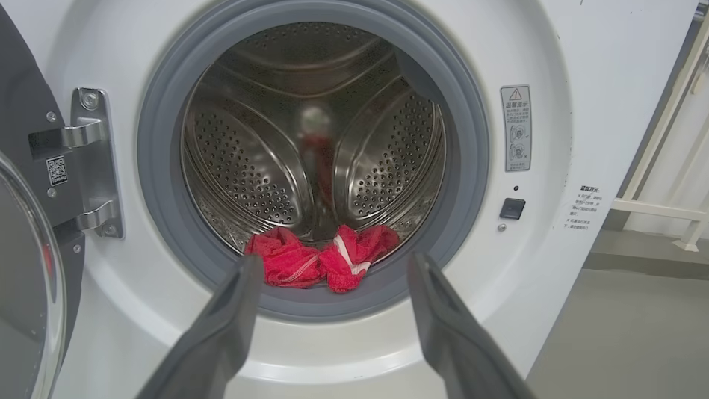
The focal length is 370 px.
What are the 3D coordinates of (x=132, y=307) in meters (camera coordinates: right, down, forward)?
(-0.229, 0.112, 0.357)

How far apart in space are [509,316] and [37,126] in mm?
459

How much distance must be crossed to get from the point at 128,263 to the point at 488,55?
1.270 ft

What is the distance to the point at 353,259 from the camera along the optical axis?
17.42 inches

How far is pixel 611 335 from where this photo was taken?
3.069 feet

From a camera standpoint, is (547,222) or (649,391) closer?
(547,222)

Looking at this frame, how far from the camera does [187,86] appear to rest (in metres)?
0.289

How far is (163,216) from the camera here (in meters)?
0.332

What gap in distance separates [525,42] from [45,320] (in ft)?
1.258

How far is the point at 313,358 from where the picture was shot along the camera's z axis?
419 millimetres

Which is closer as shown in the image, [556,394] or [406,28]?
[406,28]

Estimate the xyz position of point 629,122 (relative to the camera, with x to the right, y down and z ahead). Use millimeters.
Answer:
(244, -69, 328)

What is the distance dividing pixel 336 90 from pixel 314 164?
0.479 feet

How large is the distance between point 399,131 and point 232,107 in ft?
0.962

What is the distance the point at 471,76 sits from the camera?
1.040 ft

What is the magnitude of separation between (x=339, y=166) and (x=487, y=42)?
408 millimetres

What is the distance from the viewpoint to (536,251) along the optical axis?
0.375m

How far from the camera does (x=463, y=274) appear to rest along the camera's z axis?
1.304ft

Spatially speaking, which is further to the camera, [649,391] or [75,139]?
[649,391]

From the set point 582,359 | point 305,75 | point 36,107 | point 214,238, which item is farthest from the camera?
point 582,359

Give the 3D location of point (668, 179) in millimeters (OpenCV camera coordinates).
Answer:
(1116, -71, 1306)

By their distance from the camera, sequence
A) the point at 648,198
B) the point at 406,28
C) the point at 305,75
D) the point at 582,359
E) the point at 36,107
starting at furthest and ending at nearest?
1. the point at 648,198
2. the point at 582,359
3. the point at 305,75
4. the point at 406,28
5. the point at 36,107

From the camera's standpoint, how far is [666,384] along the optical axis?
2.609ft
